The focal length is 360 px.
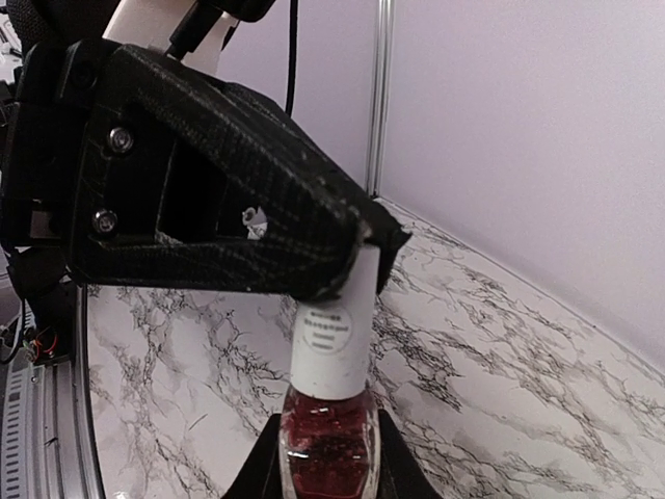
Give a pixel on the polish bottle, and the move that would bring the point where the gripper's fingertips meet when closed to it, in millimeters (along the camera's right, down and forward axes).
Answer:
(324, 458), offset (-1, -10, -32)

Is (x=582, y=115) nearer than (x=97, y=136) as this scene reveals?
No

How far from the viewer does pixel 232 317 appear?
1.629 ft

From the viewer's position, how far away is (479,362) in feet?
1.413

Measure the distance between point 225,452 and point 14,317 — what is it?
1.498 feet

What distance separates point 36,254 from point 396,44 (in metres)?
0.859

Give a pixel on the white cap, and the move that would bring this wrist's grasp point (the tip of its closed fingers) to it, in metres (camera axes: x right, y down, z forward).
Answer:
(333,335), offset (0.001, -0.035, -0.029)

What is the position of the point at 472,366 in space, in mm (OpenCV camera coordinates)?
(195, 157, 424)

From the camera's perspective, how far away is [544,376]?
39.8 centimetres

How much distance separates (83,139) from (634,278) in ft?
2.220

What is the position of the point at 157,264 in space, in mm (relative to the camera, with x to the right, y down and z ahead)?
(-38, 4, 76)

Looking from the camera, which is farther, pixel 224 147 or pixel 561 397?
pixel 561 397

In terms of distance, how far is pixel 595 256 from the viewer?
1.609ft

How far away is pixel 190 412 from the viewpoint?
0.352 metres

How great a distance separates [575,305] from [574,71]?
0.410 m

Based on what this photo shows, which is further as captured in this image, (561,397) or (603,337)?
(603,337)

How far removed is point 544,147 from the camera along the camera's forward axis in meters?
0.538

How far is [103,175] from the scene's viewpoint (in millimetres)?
78

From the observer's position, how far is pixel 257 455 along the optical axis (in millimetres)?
67
